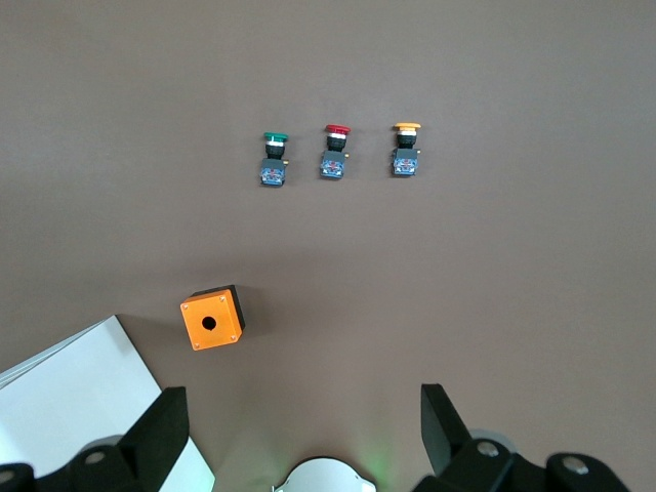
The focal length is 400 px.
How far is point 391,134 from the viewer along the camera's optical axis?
0.618 m

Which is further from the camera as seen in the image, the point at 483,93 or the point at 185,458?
the point at 185,458

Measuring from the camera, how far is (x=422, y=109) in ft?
2.006

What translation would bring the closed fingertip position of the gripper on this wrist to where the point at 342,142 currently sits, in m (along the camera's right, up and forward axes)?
(0.030, 0.218, 0.436)

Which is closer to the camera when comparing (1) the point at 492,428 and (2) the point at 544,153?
(2) the point at 544,153

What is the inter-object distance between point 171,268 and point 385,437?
1.566ft

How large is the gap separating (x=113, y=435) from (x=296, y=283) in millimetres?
332

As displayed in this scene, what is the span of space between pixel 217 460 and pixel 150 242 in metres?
0.413

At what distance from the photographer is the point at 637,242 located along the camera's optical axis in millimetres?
647

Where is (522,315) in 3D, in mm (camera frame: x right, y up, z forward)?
(325, -115, 669)

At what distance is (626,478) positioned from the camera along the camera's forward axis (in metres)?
0.723

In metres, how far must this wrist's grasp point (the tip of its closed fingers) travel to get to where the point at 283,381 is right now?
0.559

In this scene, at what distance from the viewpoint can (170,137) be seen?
619 mm

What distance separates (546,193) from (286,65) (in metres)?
0.457

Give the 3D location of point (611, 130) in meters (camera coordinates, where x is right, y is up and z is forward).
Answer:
(0.441, 0.183, 0.616)

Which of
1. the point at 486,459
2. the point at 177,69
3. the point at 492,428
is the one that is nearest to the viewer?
the point at 486,459

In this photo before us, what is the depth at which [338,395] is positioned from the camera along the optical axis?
694 millimetres

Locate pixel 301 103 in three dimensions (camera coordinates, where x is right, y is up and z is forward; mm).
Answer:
(-44, 223, 610)

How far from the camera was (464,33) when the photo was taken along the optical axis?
0.591 metres

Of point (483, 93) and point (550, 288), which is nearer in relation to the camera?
point (483, 93)

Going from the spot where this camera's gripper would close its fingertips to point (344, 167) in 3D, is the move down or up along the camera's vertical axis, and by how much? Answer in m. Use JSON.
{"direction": "up", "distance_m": 0.186}

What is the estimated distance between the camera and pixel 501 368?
68.6 cm

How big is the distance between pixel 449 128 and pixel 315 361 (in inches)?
17.37

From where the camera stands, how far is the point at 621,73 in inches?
23.66

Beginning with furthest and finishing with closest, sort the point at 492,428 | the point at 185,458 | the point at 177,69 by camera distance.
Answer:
the point at 492,428 → the point at 185,458 → the point at 177,69

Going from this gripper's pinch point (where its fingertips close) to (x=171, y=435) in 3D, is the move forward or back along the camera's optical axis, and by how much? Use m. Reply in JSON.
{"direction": "back", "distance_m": 0.029}

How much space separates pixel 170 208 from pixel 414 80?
1.421 feet
